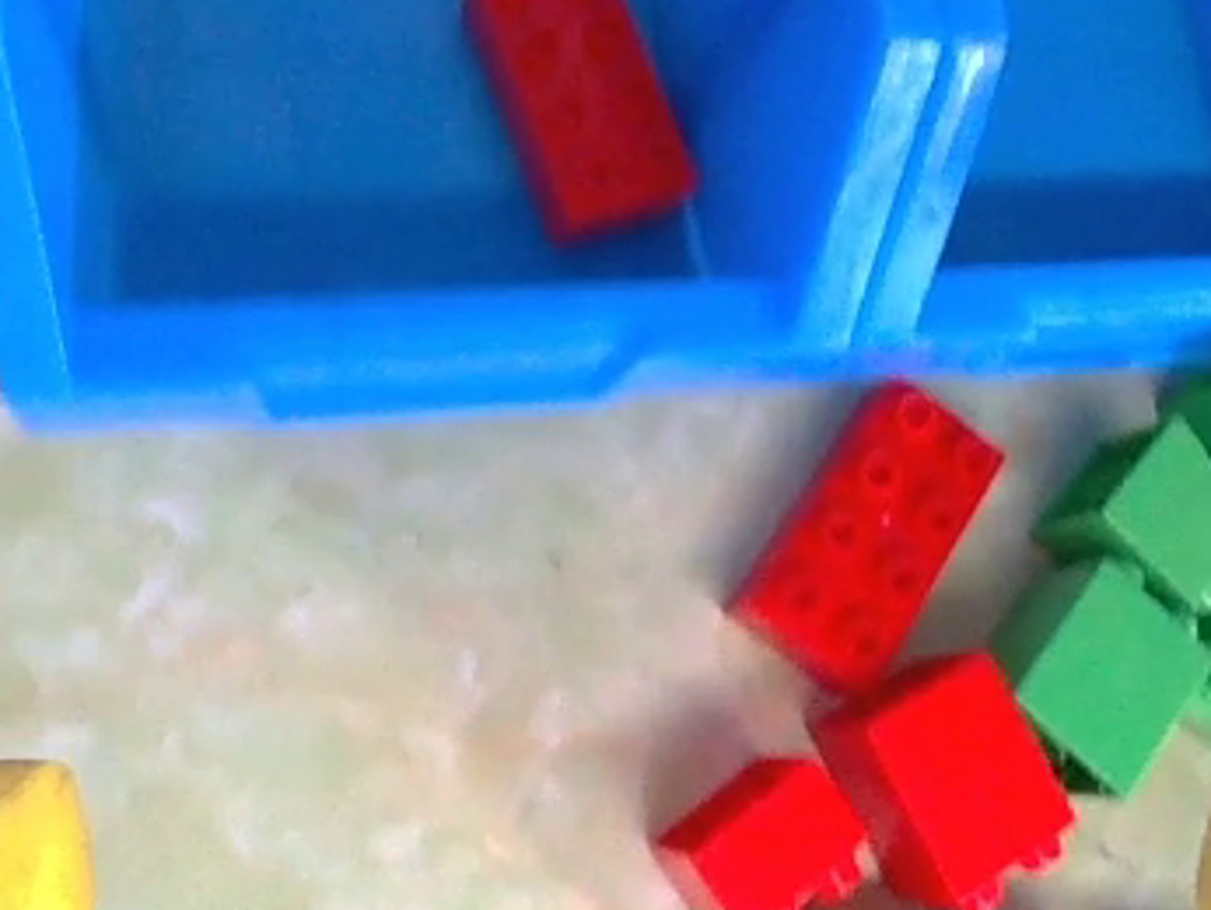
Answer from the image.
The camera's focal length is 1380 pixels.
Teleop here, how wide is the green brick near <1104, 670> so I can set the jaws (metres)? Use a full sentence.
The breadth of the green brick near <1104, 670> is about 0.040 meters.
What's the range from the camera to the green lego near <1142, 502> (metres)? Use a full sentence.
In this image, the depth of the green lego near <1142, 502> is roughly 0.298 meters.
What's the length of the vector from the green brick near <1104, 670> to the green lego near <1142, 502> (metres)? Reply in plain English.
Straight-line distance, the green brick near <1104, 670> to the green lego near <1142, 502>: 0.038 meters.
